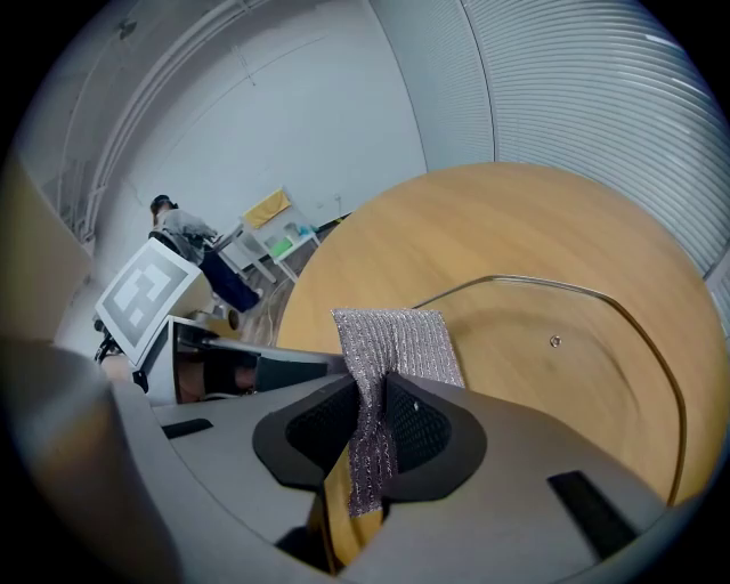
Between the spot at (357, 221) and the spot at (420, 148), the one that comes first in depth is the spot at (357, 221).
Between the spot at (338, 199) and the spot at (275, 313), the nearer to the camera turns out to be the spot at (275, 313).
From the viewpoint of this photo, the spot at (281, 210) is 1.03 meters away.
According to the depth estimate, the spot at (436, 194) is 0.41 meters from the camera.
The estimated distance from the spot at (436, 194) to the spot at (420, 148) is 1.69 meters.
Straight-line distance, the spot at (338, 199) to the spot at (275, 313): 1.47 meters.
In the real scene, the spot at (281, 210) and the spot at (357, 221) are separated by 0.89 meters, point to point.
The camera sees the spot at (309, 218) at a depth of 2.04 meters.
